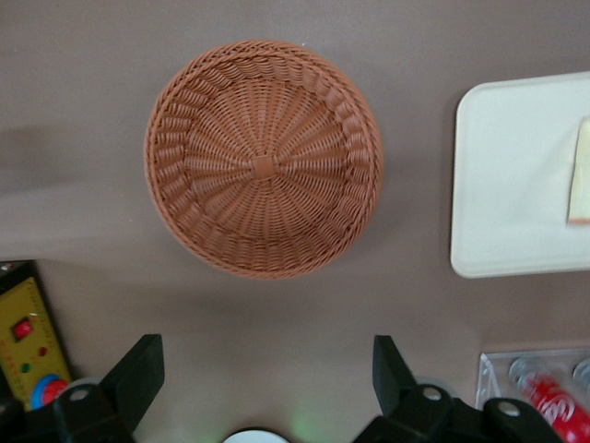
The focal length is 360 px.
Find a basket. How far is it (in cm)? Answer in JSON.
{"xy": [265, 151], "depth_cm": 47.4}
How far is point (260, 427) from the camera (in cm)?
65.4
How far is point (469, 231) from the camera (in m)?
0.506
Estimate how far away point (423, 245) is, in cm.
51.8
